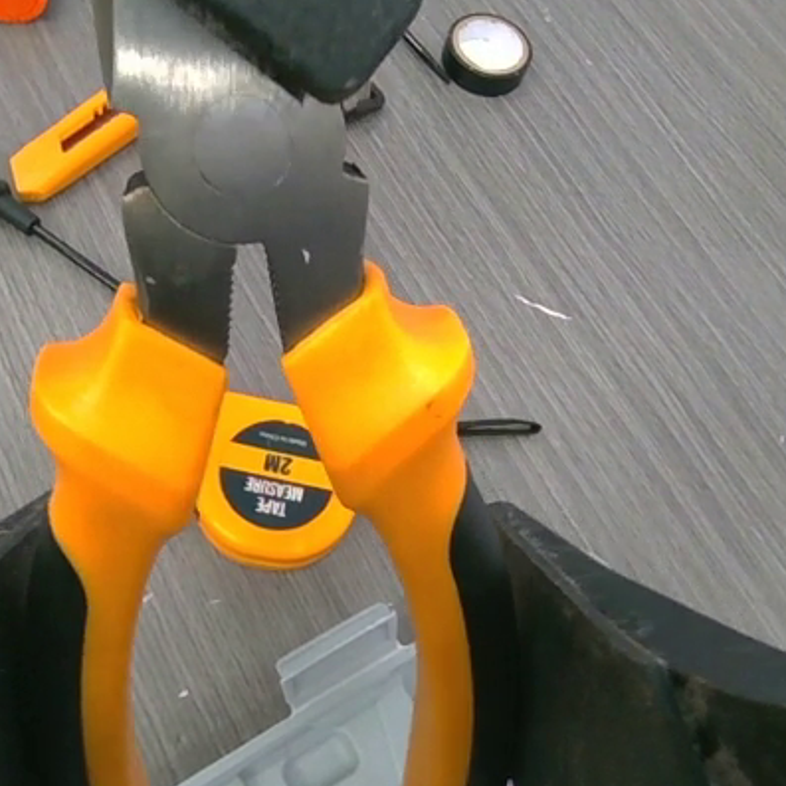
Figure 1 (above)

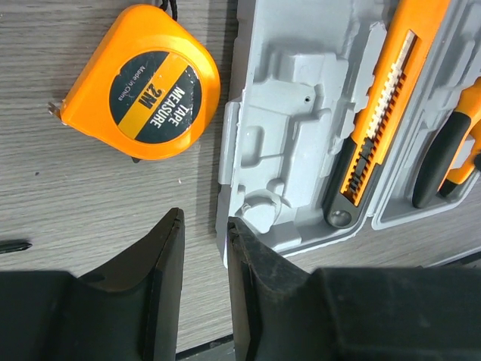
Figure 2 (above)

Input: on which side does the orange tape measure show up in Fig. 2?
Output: left
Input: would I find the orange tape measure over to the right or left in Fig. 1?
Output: left
